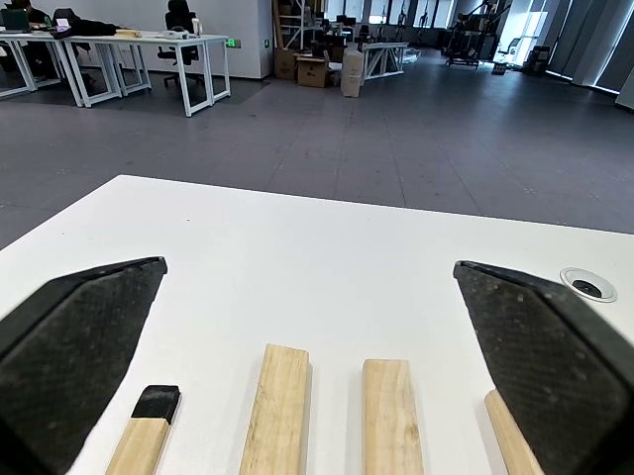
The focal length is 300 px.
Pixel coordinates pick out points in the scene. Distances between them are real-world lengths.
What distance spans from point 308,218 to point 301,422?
30.2 cm

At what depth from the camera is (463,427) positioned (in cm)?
22.8

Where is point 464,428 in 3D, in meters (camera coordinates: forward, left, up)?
(0.227, -0.112, -0.133)

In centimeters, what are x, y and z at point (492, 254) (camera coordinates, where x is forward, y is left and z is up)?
(40.0, -23.5, -0.2)

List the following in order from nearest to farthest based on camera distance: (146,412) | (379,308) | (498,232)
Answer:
(146,412) → (379,308) → (498,232)

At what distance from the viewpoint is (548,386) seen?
2.33 inches

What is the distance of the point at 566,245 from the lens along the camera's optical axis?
42.0 cm

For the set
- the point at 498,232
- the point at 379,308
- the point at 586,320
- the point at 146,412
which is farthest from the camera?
the point at 498,232

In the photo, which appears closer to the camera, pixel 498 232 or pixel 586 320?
pixel 586 320

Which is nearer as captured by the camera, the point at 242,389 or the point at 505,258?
the point at 242,389

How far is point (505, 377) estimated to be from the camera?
72mm

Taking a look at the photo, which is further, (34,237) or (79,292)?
(34,237)

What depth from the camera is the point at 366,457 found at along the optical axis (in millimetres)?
187

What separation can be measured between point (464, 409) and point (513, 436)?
38 millimetres

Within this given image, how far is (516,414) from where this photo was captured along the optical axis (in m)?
0.070

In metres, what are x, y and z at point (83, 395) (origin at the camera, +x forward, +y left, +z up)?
(0.063, 0.049, -0.030)

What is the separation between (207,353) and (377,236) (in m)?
0.266

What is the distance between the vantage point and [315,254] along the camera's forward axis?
0.386 m

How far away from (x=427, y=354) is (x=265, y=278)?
187 mm

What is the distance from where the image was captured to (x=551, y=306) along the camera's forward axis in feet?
0.200

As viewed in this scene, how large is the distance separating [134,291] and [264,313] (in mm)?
232

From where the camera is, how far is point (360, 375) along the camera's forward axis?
254mm

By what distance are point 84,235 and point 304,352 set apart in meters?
0.347
